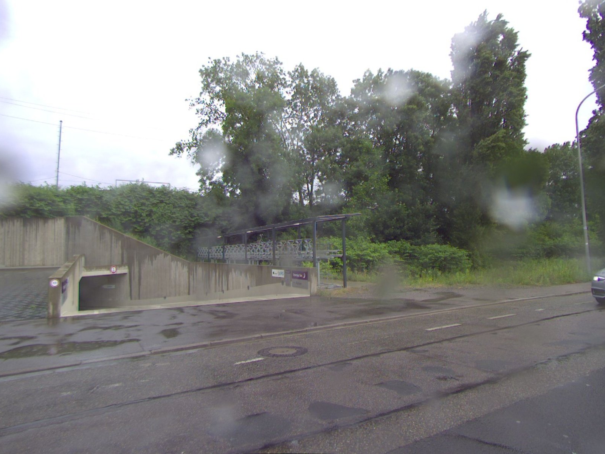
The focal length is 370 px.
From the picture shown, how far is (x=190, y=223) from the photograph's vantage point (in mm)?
36940

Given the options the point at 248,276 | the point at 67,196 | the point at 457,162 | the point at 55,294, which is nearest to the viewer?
the point at 55,294

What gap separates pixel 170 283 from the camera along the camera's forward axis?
95.8 feet

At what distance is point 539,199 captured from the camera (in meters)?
56.9

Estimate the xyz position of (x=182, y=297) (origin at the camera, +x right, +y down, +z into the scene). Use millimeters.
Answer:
(-9379, 5298, 28851)

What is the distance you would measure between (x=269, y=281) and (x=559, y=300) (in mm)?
10556

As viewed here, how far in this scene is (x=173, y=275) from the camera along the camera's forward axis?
29.2 meters

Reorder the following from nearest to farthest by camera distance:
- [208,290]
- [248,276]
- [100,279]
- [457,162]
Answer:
[248,276] → [208,290] → [100,279] → [457,162]

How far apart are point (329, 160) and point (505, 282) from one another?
27.1 metres

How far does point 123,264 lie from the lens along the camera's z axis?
30099 millimetres

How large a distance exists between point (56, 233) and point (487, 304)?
34.5m

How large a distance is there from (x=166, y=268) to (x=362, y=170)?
2135 centimetres

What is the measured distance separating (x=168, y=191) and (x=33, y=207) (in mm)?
12071

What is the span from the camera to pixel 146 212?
3620cm

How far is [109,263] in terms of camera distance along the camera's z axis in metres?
30.9

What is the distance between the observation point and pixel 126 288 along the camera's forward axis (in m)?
30.4

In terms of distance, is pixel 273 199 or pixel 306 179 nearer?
pixel 273 199

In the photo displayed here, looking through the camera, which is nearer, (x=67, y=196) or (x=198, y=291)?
(x=198, y=291)

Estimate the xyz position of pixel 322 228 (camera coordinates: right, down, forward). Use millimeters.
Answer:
(2120, 188, 39555)

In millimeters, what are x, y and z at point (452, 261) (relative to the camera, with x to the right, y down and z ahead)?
(13557, 2986, 34099)

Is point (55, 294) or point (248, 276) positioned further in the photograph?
point (248, 276)

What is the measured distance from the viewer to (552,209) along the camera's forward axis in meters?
71.6

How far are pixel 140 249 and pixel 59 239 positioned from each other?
8.41 meters
